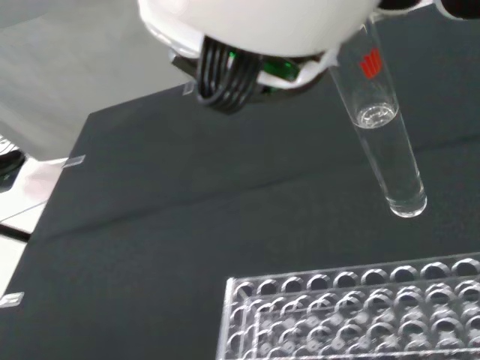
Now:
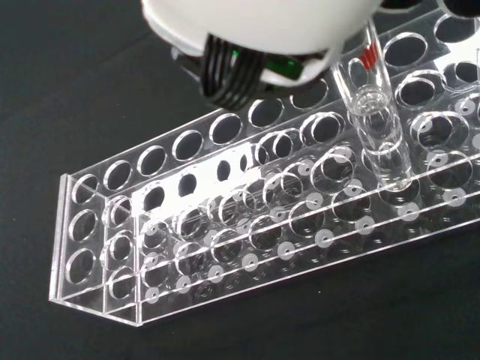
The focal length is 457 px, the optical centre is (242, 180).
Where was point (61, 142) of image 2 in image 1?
[204, 241]
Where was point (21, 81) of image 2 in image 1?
[178, 185]
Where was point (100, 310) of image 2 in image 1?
out of view
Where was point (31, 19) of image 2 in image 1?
[191, 139]
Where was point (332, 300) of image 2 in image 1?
out of view
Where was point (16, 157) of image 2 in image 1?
[168, 241]
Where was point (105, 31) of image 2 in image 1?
[249, 168]
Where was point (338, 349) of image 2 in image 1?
out of view
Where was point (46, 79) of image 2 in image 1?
[199, 189]
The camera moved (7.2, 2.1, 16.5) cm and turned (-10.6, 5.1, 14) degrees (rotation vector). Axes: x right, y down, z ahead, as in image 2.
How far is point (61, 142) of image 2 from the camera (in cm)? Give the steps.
Same point in image 1: (204, 241)
Lens distortion: small
Without the rotation = (204, 241) rotated by (10.6, -5.1, -14) degrees = (169, 169)
Parallax in x = 169 - 61 = 108 px
Pixels from centre = 169 - 242 = -73 px
Depth = (focal length × move right - pixels from centre × move ahead) / parallax = (457 × 7.2 - (-73) × 16.5) / 108 = (3290.4 - (-1204.5)) / 108 = 4494.9 / 108 = 41.6 cm
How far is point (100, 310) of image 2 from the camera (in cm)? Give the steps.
Same point in image 1: out of view, so can't triangulate
Estimated depth ≈ 26.8 cm
